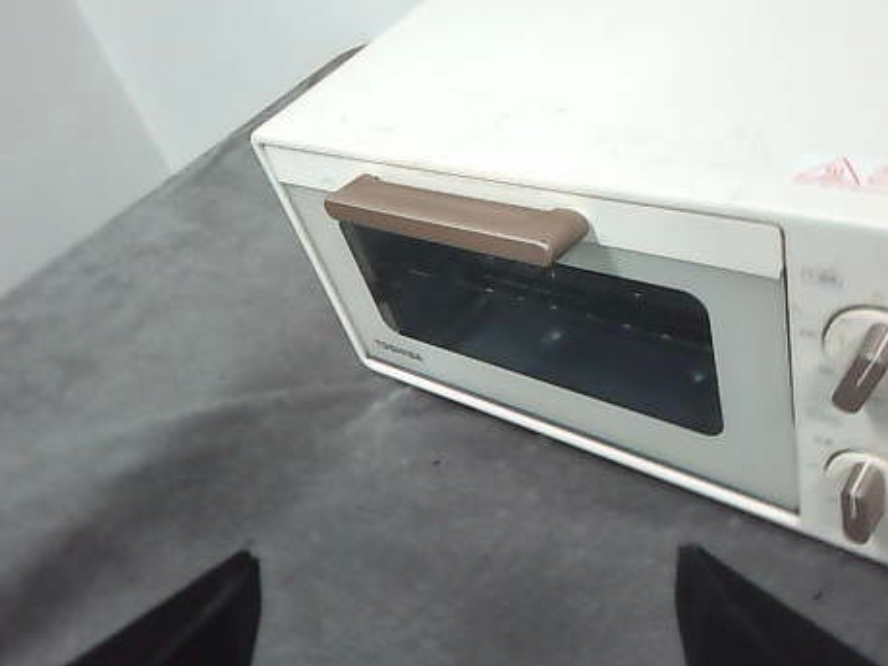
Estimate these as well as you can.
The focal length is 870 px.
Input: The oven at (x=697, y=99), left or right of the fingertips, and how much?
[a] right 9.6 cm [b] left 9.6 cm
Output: a
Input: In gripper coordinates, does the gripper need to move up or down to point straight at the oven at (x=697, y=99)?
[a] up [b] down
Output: a
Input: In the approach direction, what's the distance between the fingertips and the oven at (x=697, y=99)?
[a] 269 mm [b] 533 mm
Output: a
